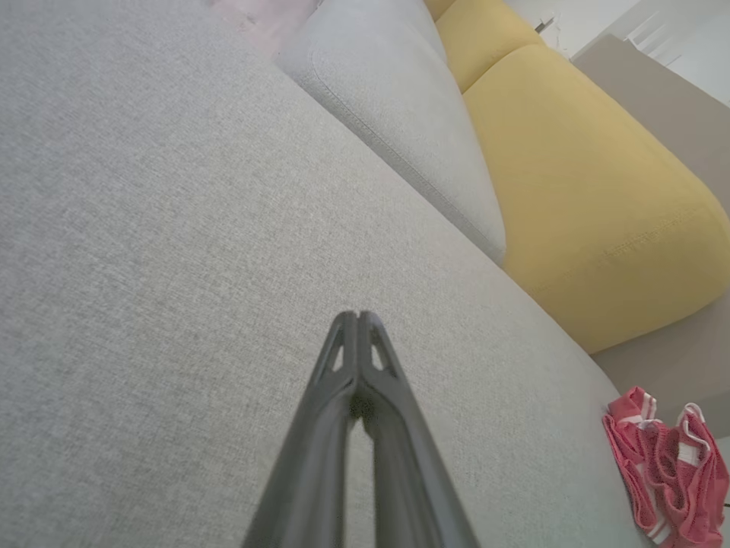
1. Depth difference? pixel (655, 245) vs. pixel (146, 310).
approximately 0.504 m
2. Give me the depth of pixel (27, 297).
approximately 0.135 m
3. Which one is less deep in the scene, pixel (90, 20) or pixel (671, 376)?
pixel (90, 20)
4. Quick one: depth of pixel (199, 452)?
approximately 0.151 m
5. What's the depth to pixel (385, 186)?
approximately 0.400 m
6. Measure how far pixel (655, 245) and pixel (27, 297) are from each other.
approximately 0.841 m
